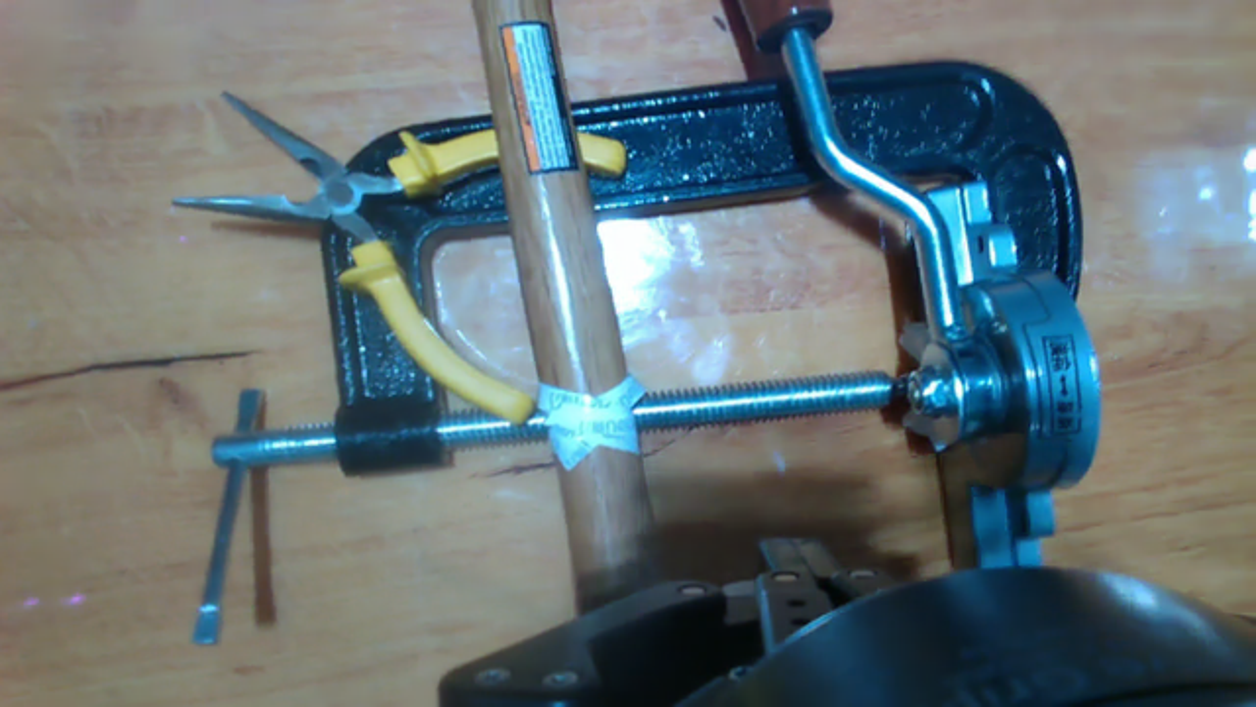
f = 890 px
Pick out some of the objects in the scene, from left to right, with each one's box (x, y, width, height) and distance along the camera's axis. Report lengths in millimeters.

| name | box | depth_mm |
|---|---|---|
| yellow handled pliers | [175, 94, 451, 330] | 328 |
| black C-clamp | [322, 63, 759, 412] | 351 |
| wooden tool handle | [473, 0, 182, 613] | 317 |

